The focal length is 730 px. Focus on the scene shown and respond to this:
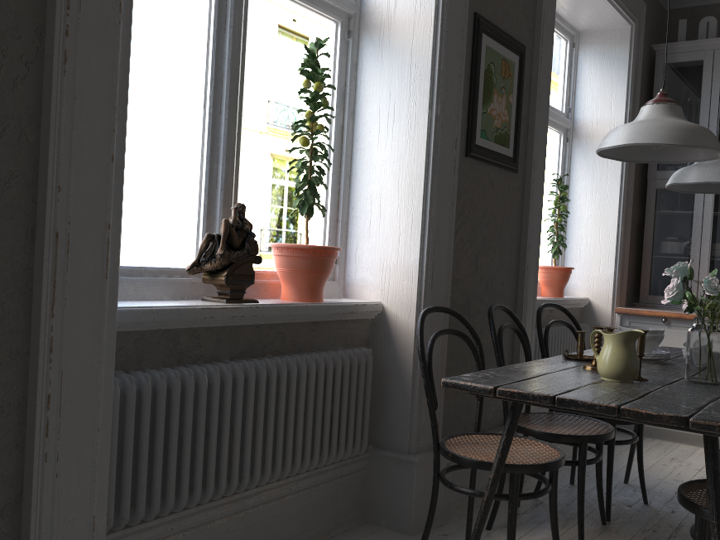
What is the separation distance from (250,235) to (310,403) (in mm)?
622

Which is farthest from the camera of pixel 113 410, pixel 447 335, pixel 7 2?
pixel 447 335

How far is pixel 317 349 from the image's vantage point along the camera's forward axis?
2.75 m

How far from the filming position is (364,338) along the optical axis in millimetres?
2991

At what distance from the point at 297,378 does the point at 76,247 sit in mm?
1057

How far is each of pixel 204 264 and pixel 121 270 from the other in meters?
0.25

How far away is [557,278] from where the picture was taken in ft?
15.2

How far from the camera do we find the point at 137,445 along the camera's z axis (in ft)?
6.72

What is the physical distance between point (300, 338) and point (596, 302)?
294 centimetres

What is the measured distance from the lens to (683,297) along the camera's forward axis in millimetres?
2378

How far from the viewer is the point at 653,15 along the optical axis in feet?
17.4

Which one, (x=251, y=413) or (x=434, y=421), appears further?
(x=434, y=421)

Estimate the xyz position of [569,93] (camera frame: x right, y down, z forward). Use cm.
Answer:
(148, -125, 509)

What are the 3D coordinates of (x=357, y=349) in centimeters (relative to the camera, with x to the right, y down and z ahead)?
(-1, 31, 284)

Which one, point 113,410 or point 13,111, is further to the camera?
point 113,410

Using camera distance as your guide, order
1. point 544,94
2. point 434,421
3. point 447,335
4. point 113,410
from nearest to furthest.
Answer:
point 113,410 → point 434,421 → point 447,335 → point 544,94

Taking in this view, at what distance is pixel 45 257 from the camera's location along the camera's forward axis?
1621 mm

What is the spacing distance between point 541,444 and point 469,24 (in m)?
1.76

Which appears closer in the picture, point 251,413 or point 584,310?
point 251,413

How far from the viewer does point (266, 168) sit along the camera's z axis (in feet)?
25.6

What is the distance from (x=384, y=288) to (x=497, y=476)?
100cm

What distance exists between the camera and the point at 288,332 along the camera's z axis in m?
2.62

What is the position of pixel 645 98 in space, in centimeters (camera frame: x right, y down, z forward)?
(210, -126, 526)
